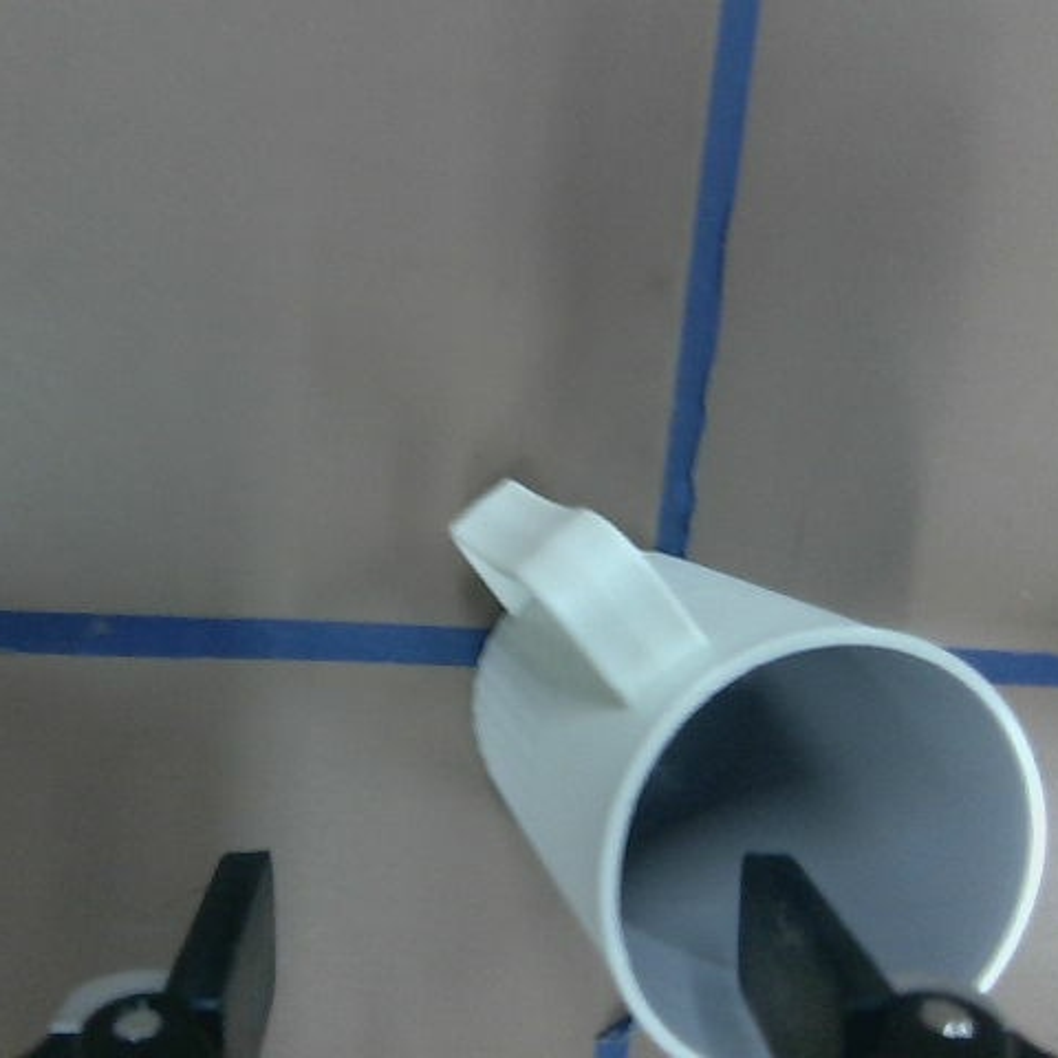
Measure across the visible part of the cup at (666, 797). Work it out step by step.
True size ≈ 11.7 cm
Edges: (475, 723), (1022, 935)
Size in pixels = √((1022 − 475)² + (935 − 723)²) = 587 px
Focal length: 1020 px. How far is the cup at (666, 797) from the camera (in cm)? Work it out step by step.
Depth = focal length × true size ÷ size in pixels = 1020 × 11.7 ÷ 587 = 20.3 cm
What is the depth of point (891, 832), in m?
0.211
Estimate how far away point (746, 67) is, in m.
0.243
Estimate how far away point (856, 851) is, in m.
0.216
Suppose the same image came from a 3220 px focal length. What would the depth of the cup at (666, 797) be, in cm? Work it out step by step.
Depth = focal length × true size ÷ size in pixels = 3220 × 11.7 ÷ 587 = 64.2 cm
